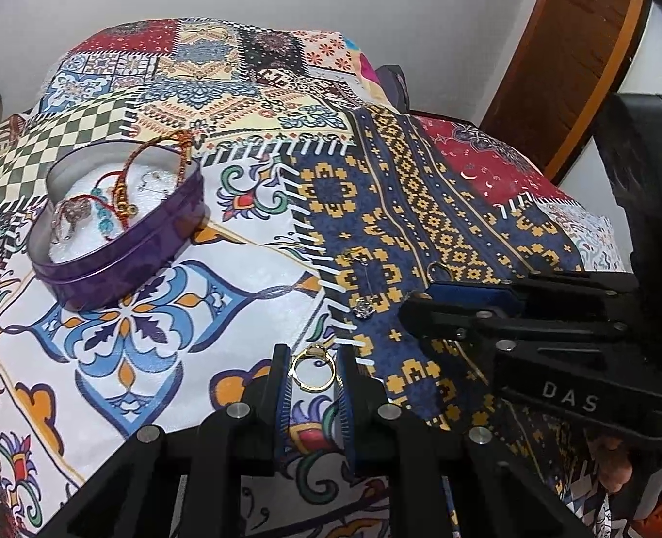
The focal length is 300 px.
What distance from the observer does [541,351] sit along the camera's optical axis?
0.076 meters

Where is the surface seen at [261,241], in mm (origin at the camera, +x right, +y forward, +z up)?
(-39, 162, 16)

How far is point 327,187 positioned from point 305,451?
15.8cm

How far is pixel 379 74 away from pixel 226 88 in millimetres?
1461

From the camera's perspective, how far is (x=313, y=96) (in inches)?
10.35

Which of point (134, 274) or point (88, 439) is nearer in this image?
point (88, 439)

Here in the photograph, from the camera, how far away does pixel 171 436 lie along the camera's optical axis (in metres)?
0.065

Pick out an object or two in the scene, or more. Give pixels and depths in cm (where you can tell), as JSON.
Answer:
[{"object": "gold ring", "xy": [314, 373]}, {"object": "bed", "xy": [179, 306], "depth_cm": 12.0}, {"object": "purple tin", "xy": [121, 243], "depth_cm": 10.0}]

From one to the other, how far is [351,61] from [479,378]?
0.733 metres

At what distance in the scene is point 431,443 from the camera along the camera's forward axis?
63 millimetres

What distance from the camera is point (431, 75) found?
1502mm

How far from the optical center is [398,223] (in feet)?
0.663

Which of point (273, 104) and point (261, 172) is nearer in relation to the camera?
point (261, 172)

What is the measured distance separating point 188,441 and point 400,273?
5.52 inches

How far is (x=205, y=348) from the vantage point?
11.4 cm

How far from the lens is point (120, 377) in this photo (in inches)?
3.60

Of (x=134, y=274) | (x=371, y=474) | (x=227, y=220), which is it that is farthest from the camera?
(x=227, y=220)

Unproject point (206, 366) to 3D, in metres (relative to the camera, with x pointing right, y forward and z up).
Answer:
(-0.051, 0.109, -0.040)
